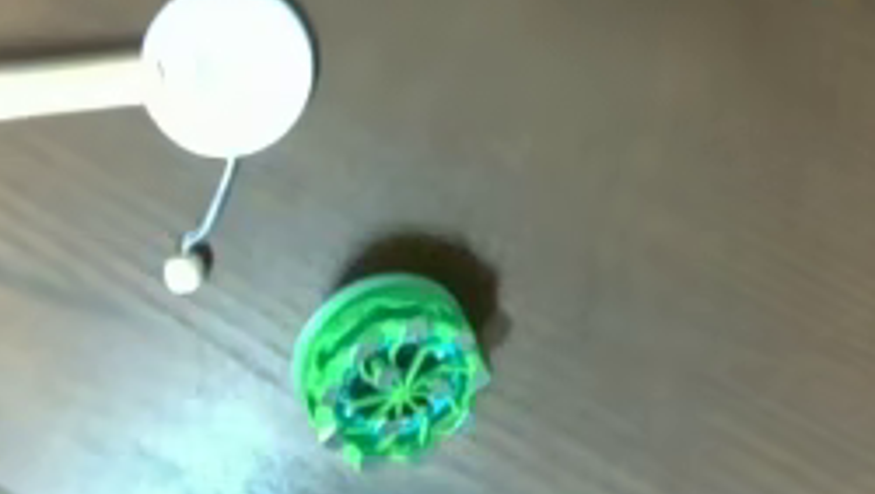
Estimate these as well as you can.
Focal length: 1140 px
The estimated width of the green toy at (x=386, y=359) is 4.8 cm.
